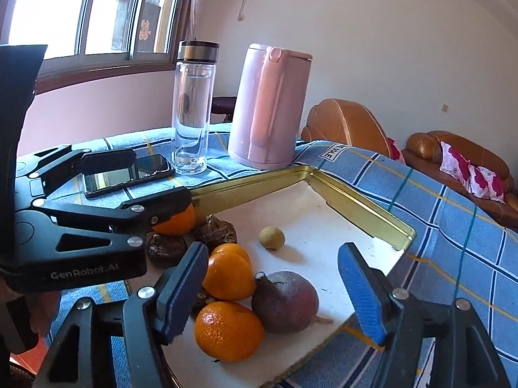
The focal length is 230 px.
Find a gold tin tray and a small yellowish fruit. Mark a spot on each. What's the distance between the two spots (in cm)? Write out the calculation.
Gold tin tray: pixel (254, 185), depth: about 30.5 cm
Small yellowish fruit: pixel (272, 237), depth: about 23.9 cm
Offset across the image: about 5.9 cm
Depth offset = 30.5 - 23.9 = 6.6 cm
Straight-line distance = sqrt(offset across the image^2 + depth offset^2) = sqrt(5.9^2 + 6.6^2) = 8.9 cm
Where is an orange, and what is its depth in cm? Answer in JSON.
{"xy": [229, 273], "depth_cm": 14.9}
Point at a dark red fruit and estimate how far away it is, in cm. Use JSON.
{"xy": [284, 301], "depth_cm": 14.3}
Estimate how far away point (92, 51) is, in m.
0.97
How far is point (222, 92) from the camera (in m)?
2.39
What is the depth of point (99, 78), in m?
0.95
